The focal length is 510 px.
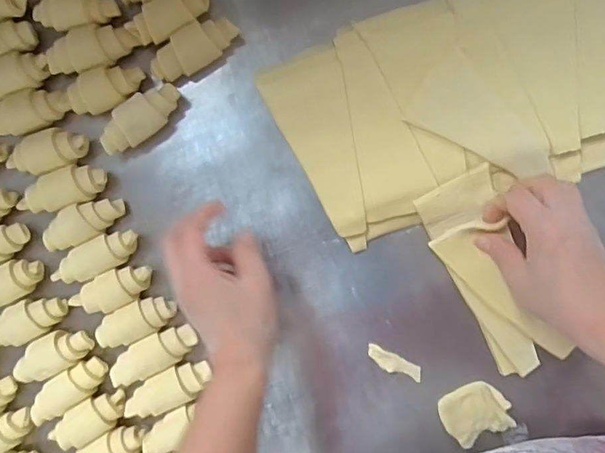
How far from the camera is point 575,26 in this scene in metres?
0.44

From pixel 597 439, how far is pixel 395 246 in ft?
0.76

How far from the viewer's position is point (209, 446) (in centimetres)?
32.1

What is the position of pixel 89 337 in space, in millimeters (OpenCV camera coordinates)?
(-197, 102, 468)

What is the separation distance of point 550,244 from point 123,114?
1.193ft

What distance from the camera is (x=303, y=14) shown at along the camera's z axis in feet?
1.52

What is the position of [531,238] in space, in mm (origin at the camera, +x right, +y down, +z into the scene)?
(175, 9, 389)

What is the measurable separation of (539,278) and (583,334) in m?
0.05

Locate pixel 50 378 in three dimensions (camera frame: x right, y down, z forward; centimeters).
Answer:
(-23.1, 13.9, 46.4)

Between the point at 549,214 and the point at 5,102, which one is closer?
the point at 549,214

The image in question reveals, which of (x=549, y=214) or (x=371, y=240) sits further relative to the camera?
(x=371, y=240)

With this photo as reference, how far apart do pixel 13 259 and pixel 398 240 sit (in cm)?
35.6

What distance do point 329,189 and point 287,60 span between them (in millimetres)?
121

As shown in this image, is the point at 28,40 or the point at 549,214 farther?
the point at 28,40

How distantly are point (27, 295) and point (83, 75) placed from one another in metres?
0.21

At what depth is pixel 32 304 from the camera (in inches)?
18.42

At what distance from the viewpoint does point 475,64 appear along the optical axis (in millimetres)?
436

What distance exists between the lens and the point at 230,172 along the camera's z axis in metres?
0.47

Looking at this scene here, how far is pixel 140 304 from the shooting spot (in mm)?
461

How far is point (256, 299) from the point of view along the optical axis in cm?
36.6

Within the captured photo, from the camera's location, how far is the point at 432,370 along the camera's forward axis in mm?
467
